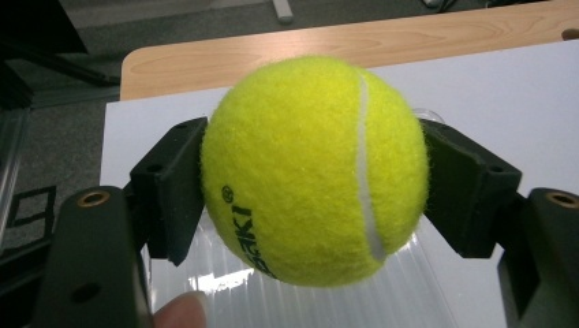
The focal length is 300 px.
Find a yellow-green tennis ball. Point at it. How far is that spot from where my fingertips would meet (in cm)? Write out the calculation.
Where the fingertips would meet: at (302, 151), depth ≈ 10.8 cm
Yellow-green tennis ball: at (314, 160), depth ≈ 7.0 cm
Ahead = object depth − fingertip depth = 7.0 − 10.8 = -3.8 cm
Right of the fingertips ≈ 0.1 cm
Down from the fingertips ≈ 0.4 cm
Total distance = √(ahead² + right² + down²) = √((-3.8)² + 0.1² + 0.4²) = 3.8 cm
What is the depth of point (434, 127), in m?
0.099
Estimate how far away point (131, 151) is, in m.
0.240
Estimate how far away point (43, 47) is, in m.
1.065
